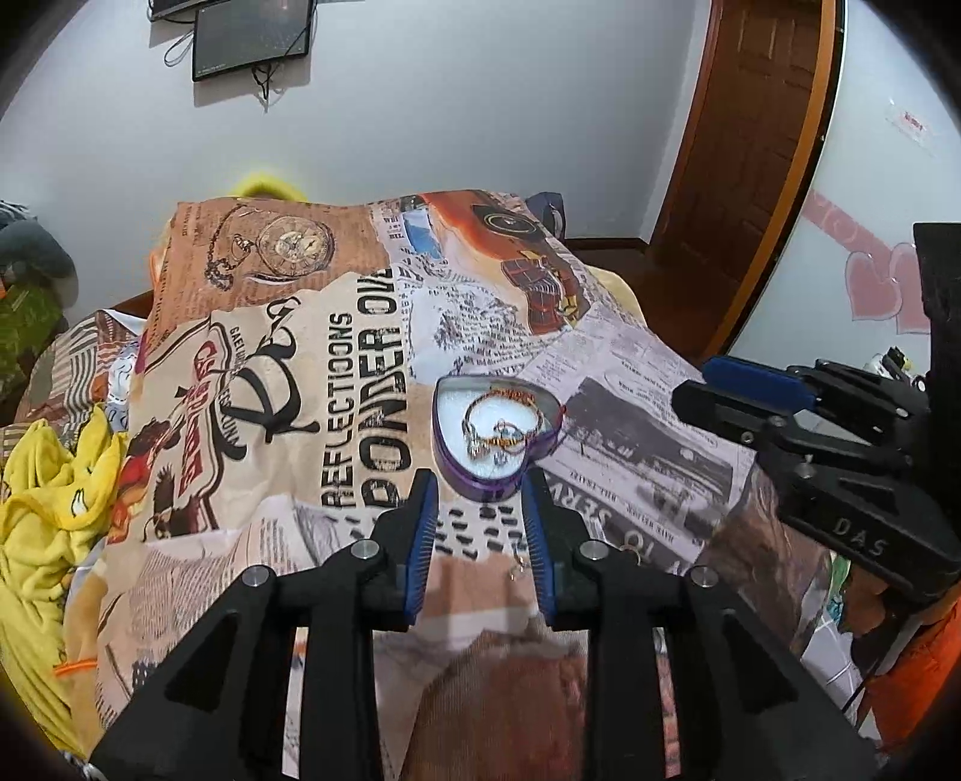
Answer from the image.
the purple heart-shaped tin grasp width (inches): 3.7
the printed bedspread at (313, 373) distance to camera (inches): 11.6
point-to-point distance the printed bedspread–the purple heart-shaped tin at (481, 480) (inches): 6.9
